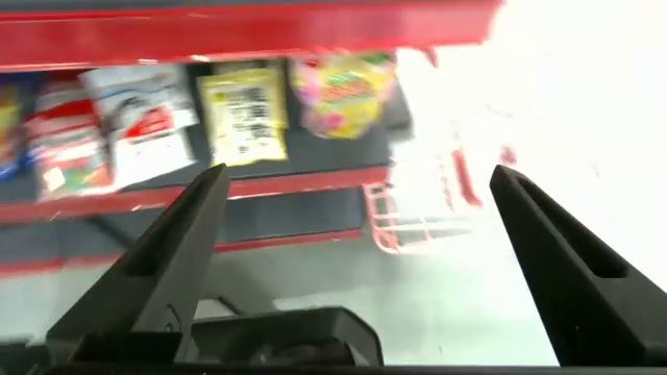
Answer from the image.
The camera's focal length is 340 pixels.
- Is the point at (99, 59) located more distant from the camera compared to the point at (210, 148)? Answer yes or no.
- no
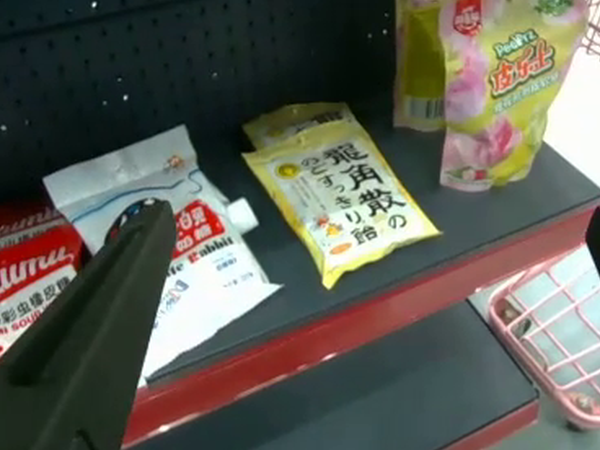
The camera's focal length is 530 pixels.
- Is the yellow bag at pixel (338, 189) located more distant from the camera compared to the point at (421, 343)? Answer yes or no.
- no
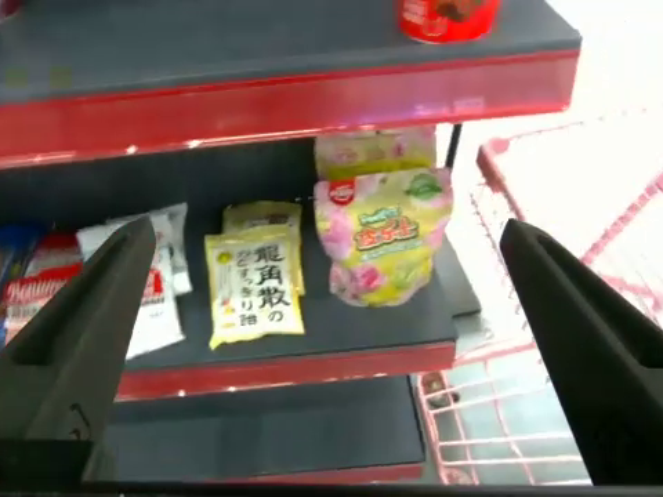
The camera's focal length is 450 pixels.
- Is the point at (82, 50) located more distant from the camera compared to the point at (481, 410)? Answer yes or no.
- no
